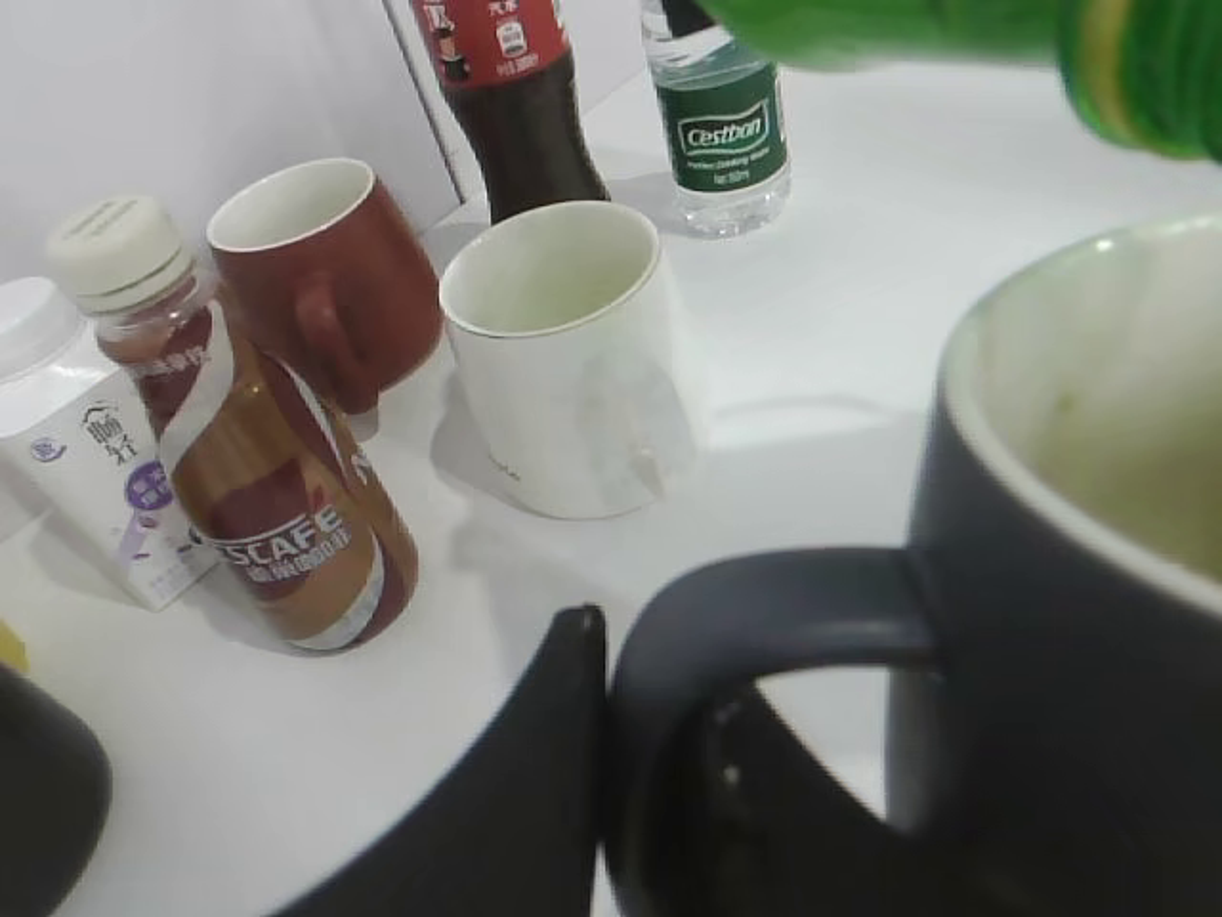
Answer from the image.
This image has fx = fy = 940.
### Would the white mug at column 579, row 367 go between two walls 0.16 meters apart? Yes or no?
Yes

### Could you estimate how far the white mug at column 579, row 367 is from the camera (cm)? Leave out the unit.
30.5

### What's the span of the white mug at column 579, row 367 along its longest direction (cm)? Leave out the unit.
11.8

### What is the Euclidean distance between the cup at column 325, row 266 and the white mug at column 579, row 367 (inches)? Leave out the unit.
6.3

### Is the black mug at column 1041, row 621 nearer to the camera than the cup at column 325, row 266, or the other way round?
black mug

